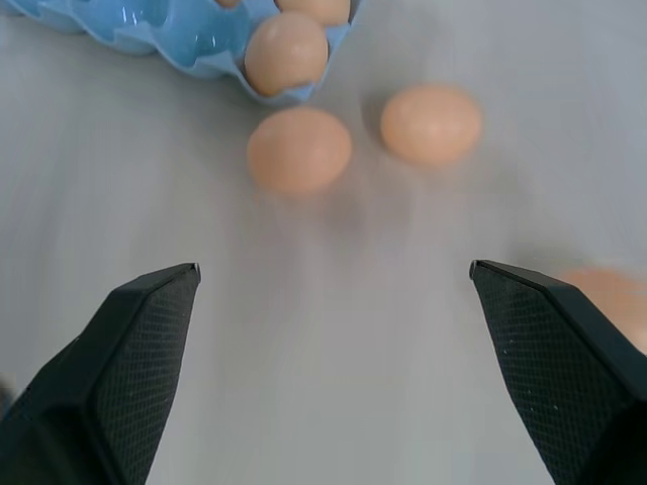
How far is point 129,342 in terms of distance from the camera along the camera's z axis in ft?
0.209

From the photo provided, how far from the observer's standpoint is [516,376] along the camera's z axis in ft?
0.267

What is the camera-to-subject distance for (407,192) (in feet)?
0.704

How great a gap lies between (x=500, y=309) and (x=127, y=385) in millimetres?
76

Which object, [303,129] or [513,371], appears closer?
[513,371]

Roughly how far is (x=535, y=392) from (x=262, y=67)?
193mm

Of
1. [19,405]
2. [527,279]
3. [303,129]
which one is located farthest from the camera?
[303,129]

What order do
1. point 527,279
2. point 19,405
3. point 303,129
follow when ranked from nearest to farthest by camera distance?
point 19,405 → point 527,279 → point 303,129

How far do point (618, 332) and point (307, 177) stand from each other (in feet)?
0.457

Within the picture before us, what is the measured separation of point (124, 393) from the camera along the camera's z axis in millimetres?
62

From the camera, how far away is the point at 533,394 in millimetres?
75

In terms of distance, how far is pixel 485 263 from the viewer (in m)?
0.099

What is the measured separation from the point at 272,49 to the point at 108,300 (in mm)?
171

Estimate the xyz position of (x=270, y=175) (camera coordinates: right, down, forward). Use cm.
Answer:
(-2.2, -3.1, 18.5)

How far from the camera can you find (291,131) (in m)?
0.181

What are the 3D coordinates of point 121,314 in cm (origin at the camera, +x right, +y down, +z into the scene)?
(-3.3, 1.2, 6.8)

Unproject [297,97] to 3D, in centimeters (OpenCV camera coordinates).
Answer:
(-1.1, -7.8, 21.5)

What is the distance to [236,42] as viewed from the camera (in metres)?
0.230

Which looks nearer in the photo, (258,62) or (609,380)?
(609,380)

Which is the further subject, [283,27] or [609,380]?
[283,27]

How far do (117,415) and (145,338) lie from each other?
0.043 ft

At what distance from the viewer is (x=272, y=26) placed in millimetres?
203

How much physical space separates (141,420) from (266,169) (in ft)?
0.438
